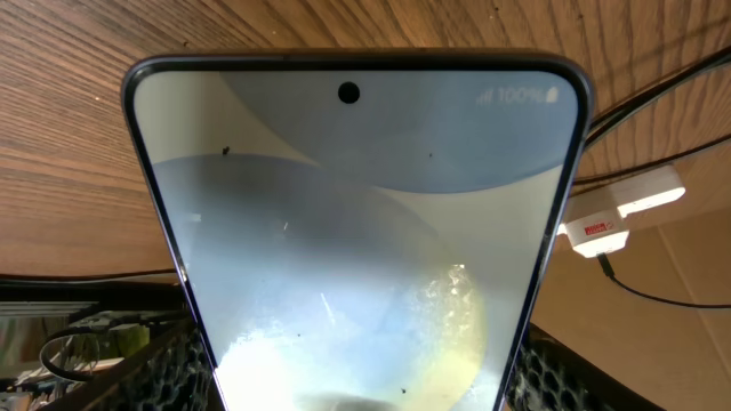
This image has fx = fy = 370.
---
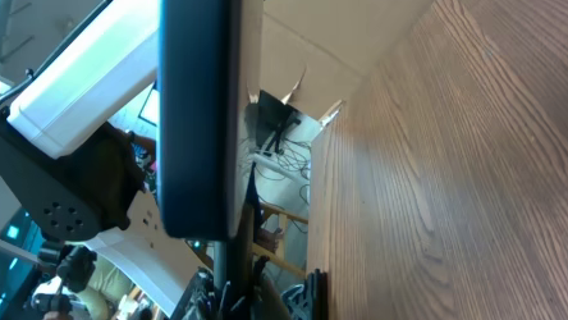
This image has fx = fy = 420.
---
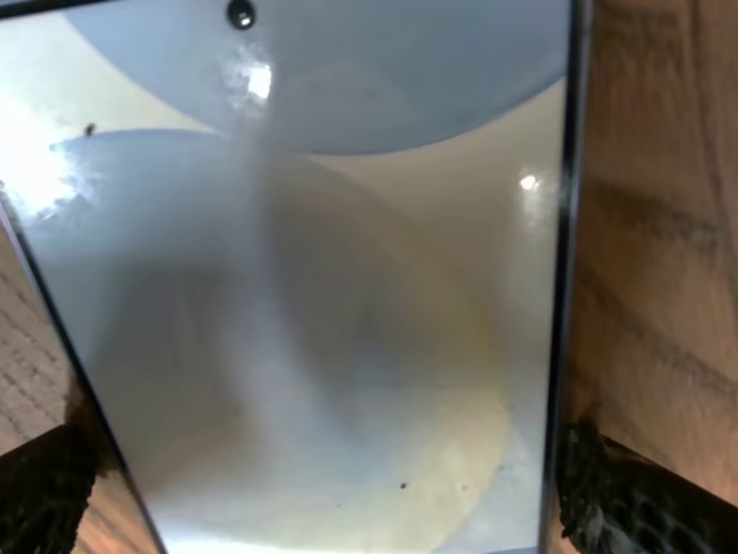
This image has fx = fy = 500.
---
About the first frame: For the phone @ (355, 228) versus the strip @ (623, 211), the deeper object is the strip.
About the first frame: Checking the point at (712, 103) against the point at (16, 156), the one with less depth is the point at (16, 156).
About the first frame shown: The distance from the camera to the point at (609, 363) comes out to sixty-five centimetres.
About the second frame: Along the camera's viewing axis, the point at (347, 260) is sixty-two centimetres out.
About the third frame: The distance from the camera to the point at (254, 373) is eight centimetres.
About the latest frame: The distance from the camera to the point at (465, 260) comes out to seven centimetres.
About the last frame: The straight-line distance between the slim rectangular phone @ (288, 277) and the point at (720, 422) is nine centimetres.
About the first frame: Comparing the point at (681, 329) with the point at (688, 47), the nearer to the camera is the point at (688, 47).
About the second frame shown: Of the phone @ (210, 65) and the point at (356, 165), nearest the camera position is the phone @ (210, 65).
